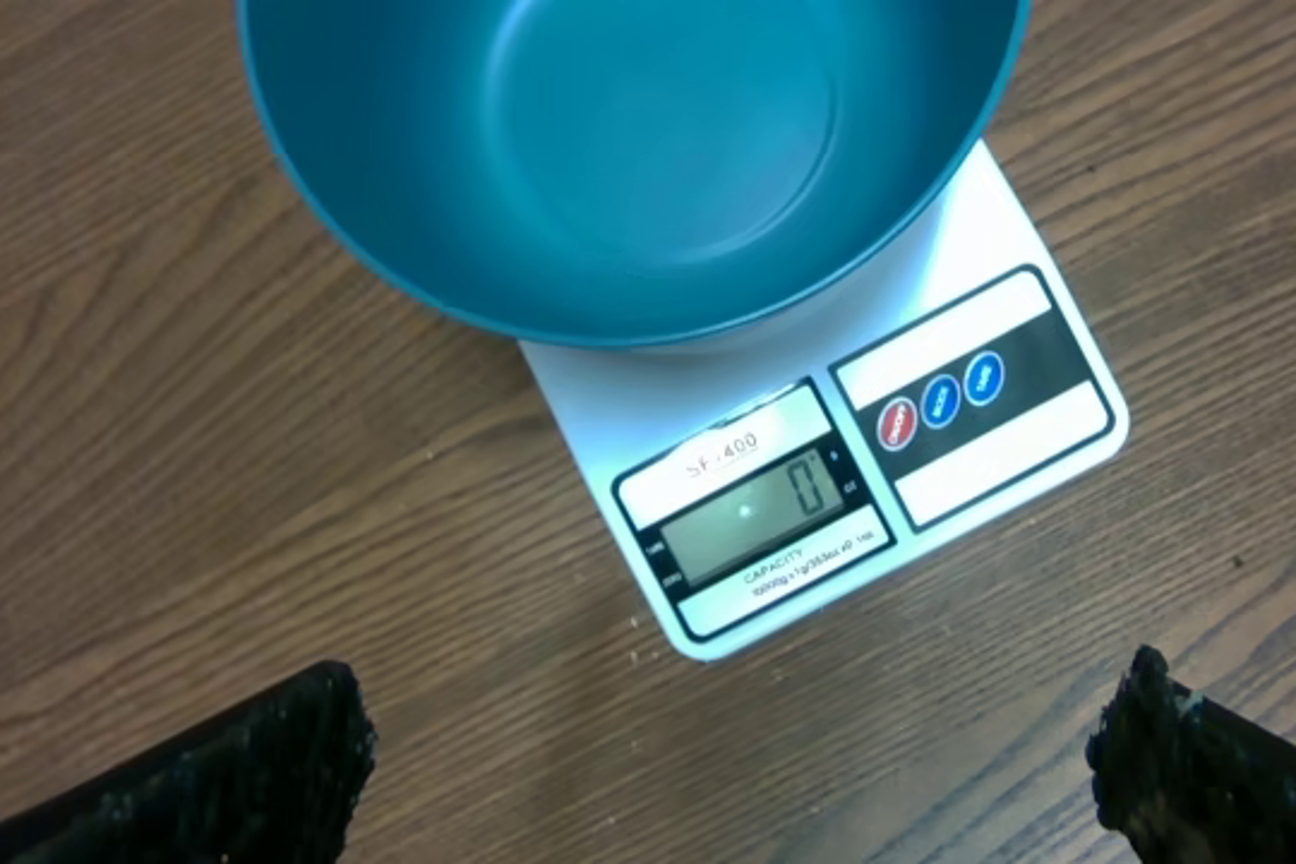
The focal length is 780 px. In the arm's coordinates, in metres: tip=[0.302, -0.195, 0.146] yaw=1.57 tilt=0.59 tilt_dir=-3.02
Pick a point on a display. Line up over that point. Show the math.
Display: at (752, 519)
Spot straight below the gripper: (781, 605)
Error right in the picture ≈ -0.008 m
Error up in the picture ≈ 0.025 m
Picture right, in the arm's axes = (cos(yaw), sin(yaw)) = (cos(1.57), sin(1.57)) = (0.001, 1.000)
Picture up, in the arm's axes = (-sin(yaw), cos(yaw)) = (-1.000, 0.001)
Move = error right × picture right + error up × picture up = -0.008 × (0.001, 1.000) + 0.025 × (-1.000, 0.001) = (-0.025, -0.008) m
Target = tip + move = (0.302, -0.195) + (-0.025, -0.008) = (0.277, -0.203) m
Length of the move = √((-0.025)² + (-0.008)²) = 0.026 m
Lined up before moving (within 0.02 m)? 0.026 ≥ 0.02, so no
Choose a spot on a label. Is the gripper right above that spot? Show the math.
Label: at (726, 452)
Spot straight below the gripper: (781, 605)
Error right in the picture ≈ -0.016 m
Error up in the picture ≈ 0.045 m
Picture right, in the arm's axes = (cos(yaw), sin(yaw)) = (cos(1.57), sin(1.57)) = (0.001, 1.000)
Picture up, in the arm's axes = (-sin(yaw), cos(yaw)) = (-1.000, 0.001)
Move = error right × picture right + error up × picture up = -0.016 × (0.001, 1.000) + 0.045 × (-1.000, 0.001) = (-0.045, -0.016) m
Target = tip + move = (0.302, -0.195) + (-0.045, -0.016) = (0.257, -0.211) m
Length of the move = √((-0.045)² + (-0.016)²) = 0.048 m
Lined up (within 0.02 m)? 0.048 ≥ 0.02, so no
